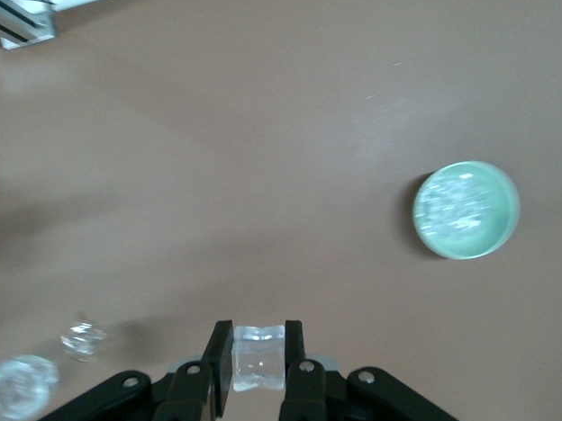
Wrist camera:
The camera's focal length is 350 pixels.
Input: Straight-line distance, the surface at (171, 337) to the surface at (148, 55) in m? Round it. Digits only.
Output: 0.45
Input: Next, the distance between the surface at (149, 15) and the surface at (382, 278). Measure in m. Round it. Digits only.
Output: 0.54
Input: how far between the surface at (119, 156) and the surface at (430, 203)
Measure in m. Round it. Digits only.
Output: 0.48
Input: Estimate the camera's range to the surface at (119, 156). Measure in m. Round it. Digits only.
Output: 0.55
